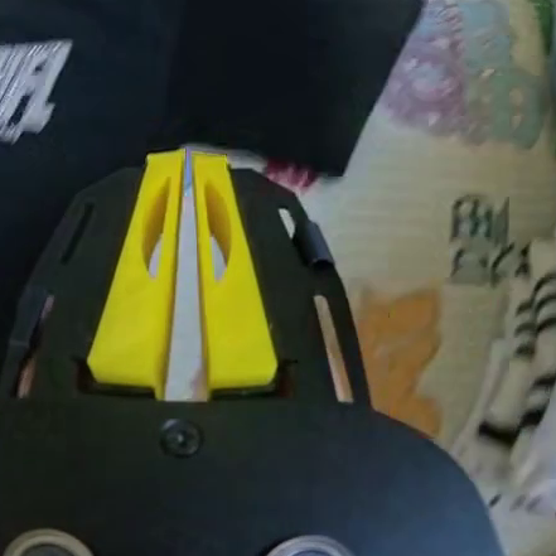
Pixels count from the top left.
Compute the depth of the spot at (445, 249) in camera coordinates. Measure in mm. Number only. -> 253
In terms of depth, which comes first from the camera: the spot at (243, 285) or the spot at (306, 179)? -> spot at (243, 285)
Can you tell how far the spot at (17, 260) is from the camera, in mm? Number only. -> 264
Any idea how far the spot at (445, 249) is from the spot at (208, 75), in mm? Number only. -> 230
